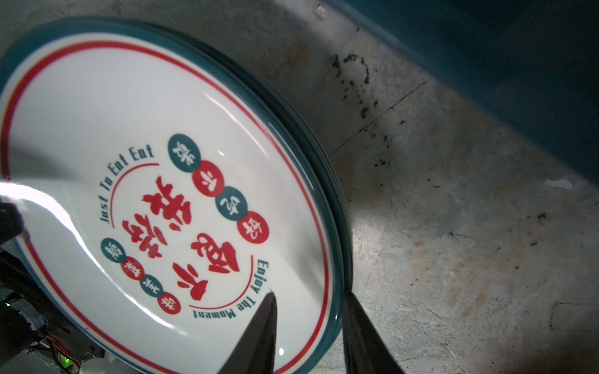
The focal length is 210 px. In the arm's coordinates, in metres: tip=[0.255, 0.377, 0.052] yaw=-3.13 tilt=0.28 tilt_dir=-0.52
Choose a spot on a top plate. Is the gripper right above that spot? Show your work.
Top plate: at (173, 207)
Going straight down, the gripper lands at: (310, 286)
Offset right in the picture ≈ -0.081 m
Offset up in the picture ≈ 0.028 m
Picture right, in the arm's axes = (cos(yaw), sin(yaw)) = (cos(-3.13), sin(-3.13)) = (-1.000, -0.012)
Picture up, in the arm's axes = (-sin(yaw), cos(yaw)) = (0.012, -1.000)
Move = offset right * picture right + offset up * picture up = -0.081 * (-1.000, -0.012) + 0.028 * (0.012, -1.000) = (0.081, -0.027) m
Goal = tip + move = (0.255, 0.377) + (0.081, -0.027) = (0.336, 0.350) m
Length of the move = sqrt(0.081^2 + (-0.027)^2) = 0.085 m
Lined up (within 0.02 m)? 0.085 >= 0.02, so no
